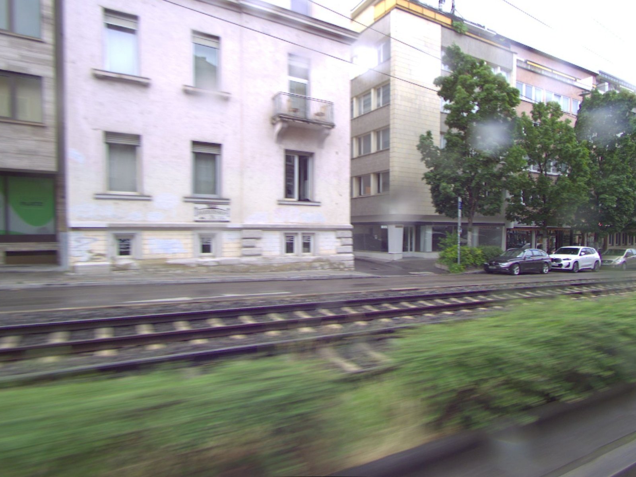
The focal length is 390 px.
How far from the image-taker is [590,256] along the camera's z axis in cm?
2552

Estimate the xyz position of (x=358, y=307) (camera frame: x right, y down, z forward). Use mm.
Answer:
(961, 1588, 9276)

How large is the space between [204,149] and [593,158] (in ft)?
99.9

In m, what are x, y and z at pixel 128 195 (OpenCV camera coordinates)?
(-7.16, -1.57, 14.89)

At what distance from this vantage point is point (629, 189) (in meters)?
31.3

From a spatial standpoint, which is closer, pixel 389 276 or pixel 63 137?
pixel 63 137

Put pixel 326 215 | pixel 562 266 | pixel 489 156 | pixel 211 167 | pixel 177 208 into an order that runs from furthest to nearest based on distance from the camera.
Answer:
pixel 562 266, pixel 489 156, pixel 326 215, pixel 211 167, pixel 177 208

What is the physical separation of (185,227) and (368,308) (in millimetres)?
9560

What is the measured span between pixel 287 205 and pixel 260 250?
7.78 ft

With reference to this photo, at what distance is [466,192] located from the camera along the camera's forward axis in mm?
23717

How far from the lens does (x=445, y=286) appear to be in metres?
12.8

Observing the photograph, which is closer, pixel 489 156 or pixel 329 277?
pixel 329 277

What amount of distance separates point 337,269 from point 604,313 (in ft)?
48.0

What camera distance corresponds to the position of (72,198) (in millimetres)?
14046

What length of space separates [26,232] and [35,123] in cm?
441

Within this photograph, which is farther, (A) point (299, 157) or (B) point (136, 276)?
(A) point (299, 157)

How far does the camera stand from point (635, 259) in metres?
28.6

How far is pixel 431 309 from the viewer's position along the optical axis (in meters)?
9.23

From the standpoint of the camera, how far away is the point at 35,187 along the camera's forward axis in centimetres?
1683

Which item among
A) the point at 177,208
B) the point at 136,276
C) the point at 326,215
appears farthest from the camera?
the point at 326,215

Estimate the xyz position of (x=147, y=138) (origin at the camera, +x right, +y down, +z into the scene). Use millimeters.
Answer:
(-6575, -3697, 15233)

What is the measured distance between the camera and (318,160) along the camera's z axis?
1892 cm

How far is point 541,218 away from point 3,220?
31.4 metres
